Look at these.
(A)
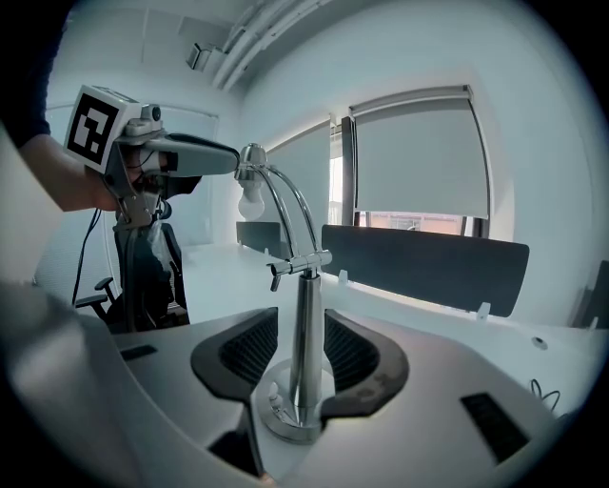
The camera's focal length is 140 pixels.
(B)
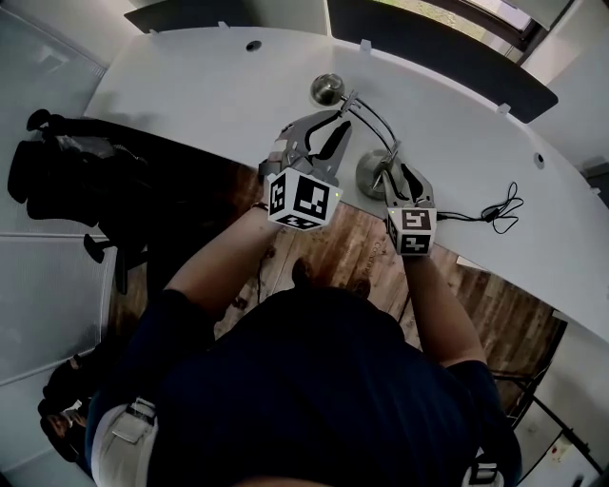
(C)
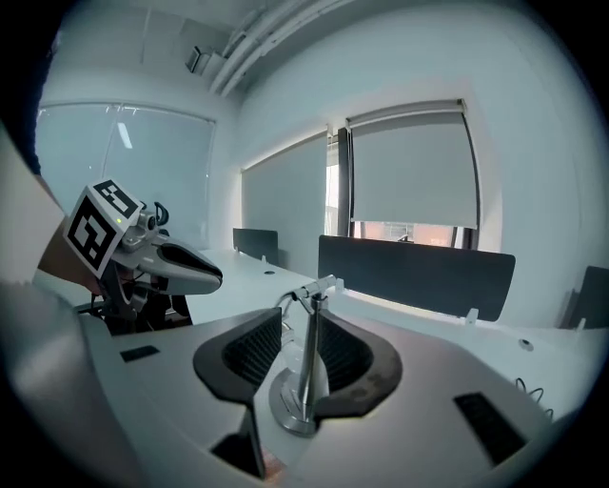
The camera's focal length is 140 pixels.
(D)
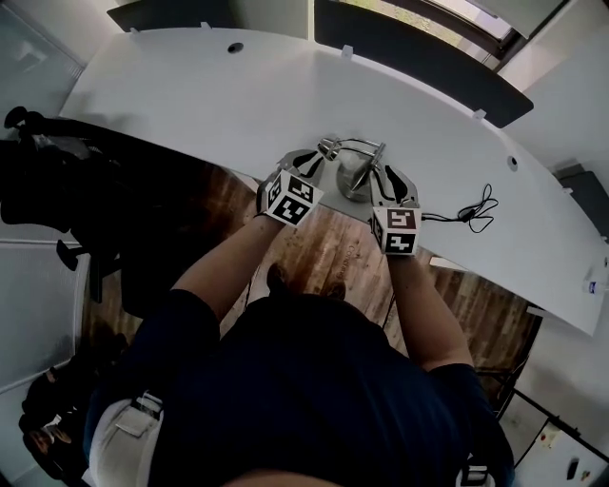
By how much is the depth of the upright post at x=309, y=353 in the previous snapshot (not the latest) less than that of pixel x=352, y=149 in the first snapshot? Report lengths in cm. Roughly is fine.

65 centimeters

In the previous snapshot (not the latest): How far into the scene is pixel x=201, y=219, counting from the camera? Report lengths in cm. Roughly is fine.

145 centimeters

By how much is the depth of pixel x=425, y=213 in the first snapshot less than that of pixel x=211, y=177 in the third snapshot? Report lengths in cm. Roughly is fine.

87 centimeters

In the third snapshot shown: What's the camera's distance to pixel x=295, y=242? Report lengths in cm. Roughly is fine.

111 centimeters

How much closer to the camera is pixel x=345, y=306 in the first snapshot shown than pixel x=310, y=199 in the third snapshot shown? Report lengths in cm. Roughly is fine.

53 centimeters

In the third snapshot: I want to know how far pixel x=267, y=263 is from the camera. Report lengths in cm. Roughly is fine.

107 centimeters

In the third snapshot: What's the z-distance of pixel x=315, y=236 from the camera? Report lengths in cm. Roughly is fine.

98 centimeters

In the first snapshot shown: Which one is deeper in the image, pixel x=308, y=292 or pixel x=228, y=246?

pixel x=228, y=246

